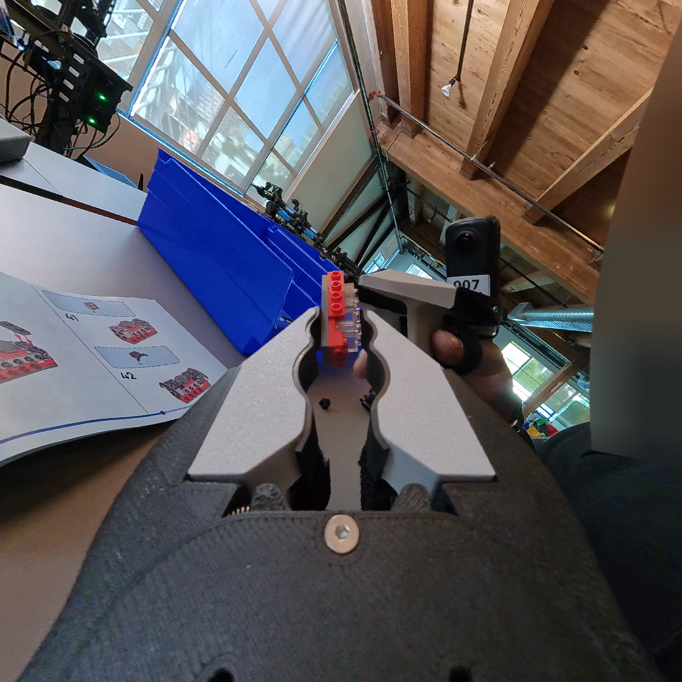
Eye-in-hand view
(1) What's the camera's distance to the surface at (x=266, y=158)? Report lengths in meters. Digits only.
Solution: 3.64
(2) What is the distance between the camera and the surface at (x=21, y=187)? Report lengths in meters. Digits only.
Solution: 0.29
(3) nearer the camera? the surface at (x=103, y=31) or the surface at (x=550, y=260)
Solution: surface at (x=103, y=31)
(4) What's the depth of the surface at (x=418, y=32) in this frame? Report lengths in meters. Digits only.
Solution: 3.07
(5) Are the camera and the surface at (x=676, y=552) separated by more than 0.4 meters? Return a boolean.
Solution: false
(6) What's the depth to the surface at (x=514, y=109)? Report lengths in meters. Digits only.
Solution: 3.25
